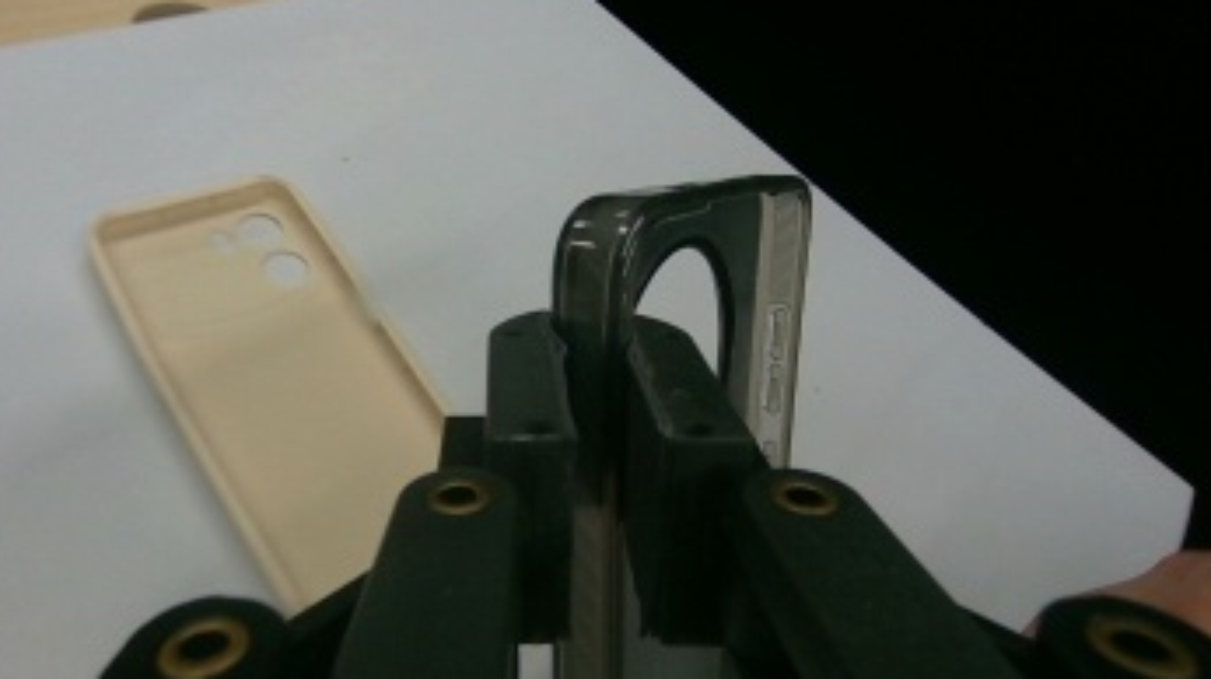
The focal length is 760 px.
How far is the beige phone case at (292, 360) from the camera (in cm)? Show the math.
Actual size ≈ 8.2 cm
Endpoints: (178, 428), (371, 314)
Size in the image = √((371 − 178)² + (428 − 314)²) = 224 px
Depth = focal length × actual size / size in the image = 760 × 8.2 / 224 = 27.8 cm
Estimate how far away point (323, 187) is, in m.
0.33
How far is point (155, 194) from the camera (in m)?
0.30
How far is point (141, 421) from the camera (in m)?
0.24
